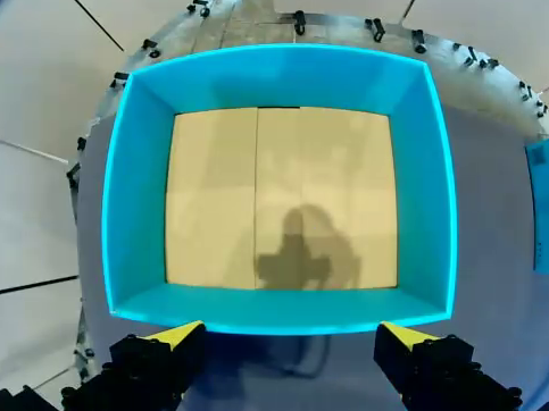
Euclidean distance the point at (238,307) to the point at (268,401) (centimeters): 22.4
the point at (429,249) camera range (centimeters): 23.3
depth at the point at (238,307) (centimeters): 24.9
